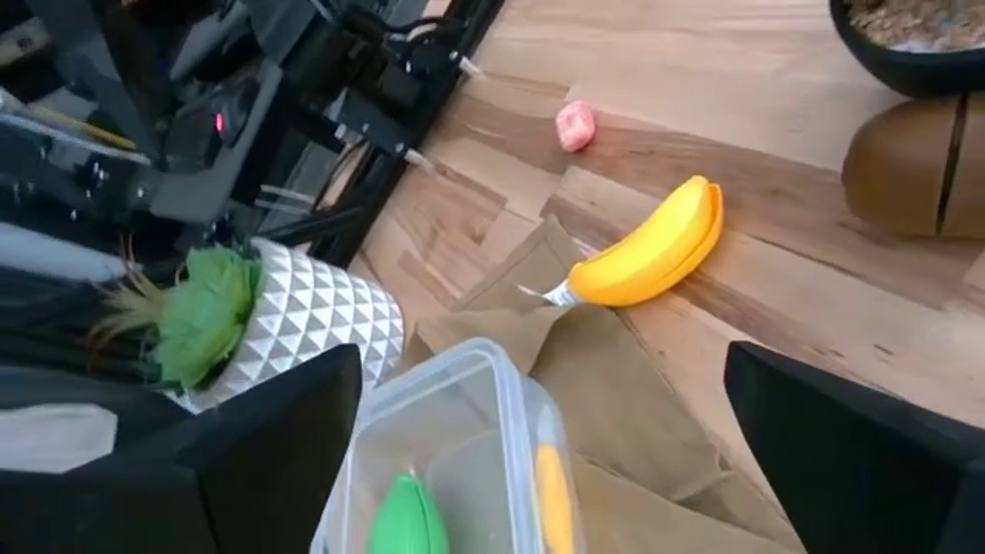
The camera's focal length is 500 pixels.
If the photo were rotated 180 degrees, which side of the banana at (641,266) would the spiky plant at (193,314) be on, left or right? right
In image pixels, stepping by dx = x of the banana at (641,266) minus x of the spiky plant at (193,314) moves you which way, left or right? right
